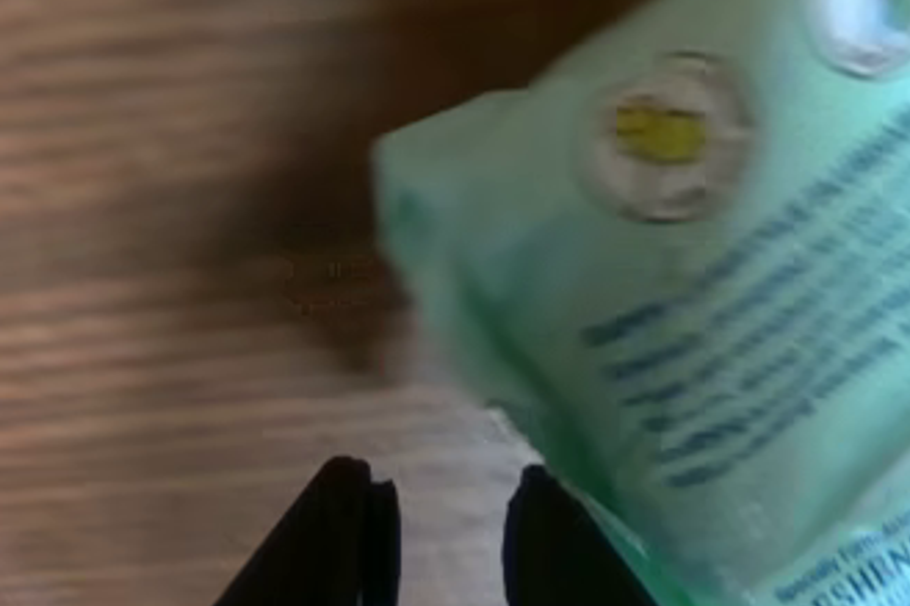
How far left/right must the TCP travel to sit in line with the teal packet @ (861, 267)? 34 mm right
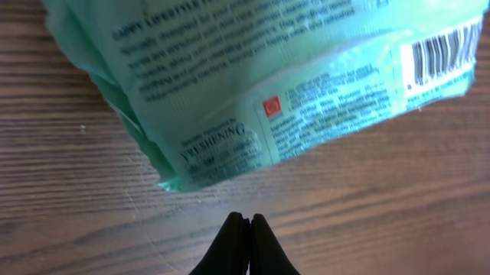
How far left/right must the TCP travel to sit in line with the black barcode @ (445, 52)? 59 mm right
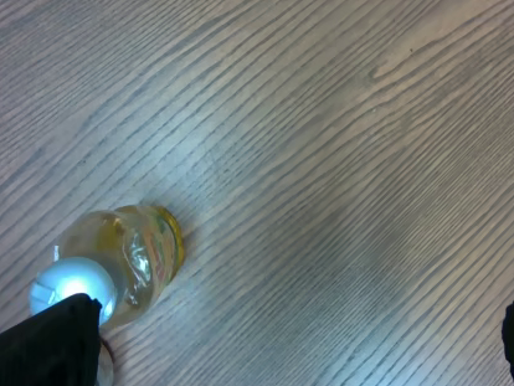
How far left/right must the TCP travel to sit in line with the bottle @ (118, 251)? 91 mm left
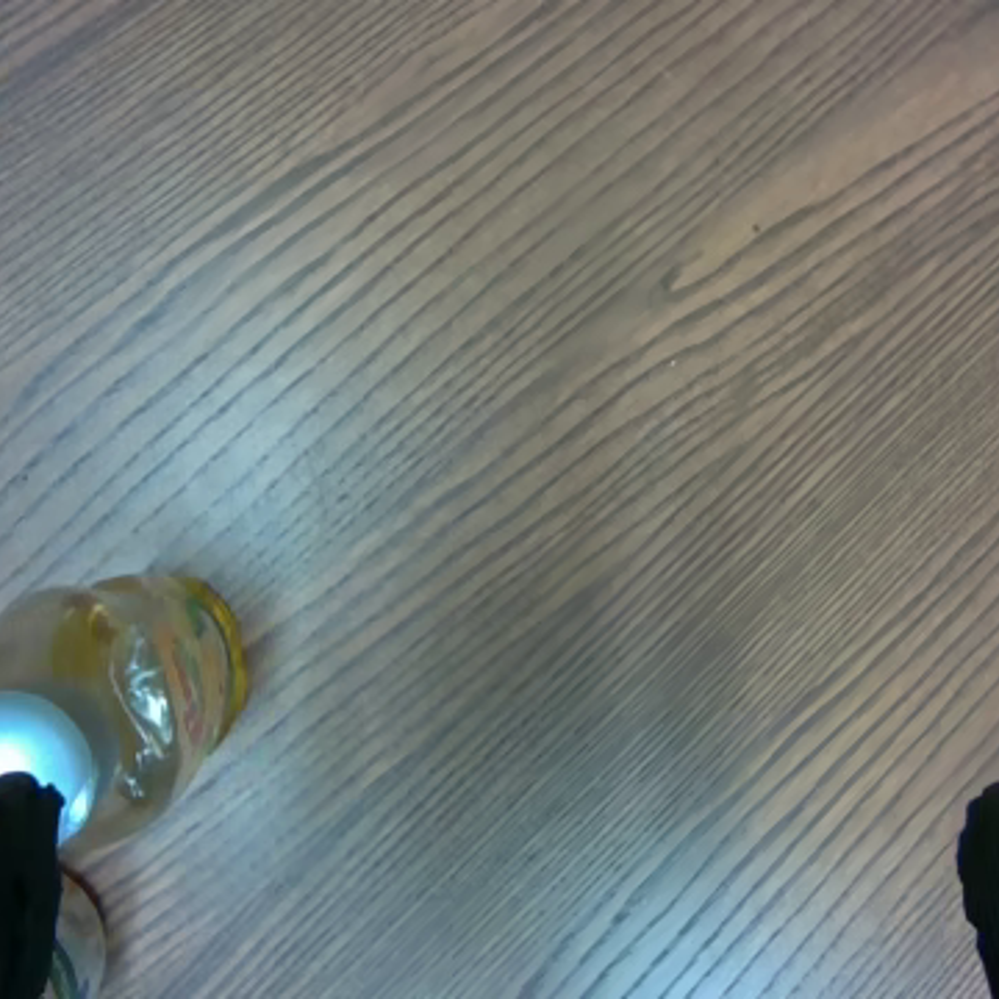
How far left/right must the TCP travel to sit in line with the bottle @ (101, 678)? 91 mm left
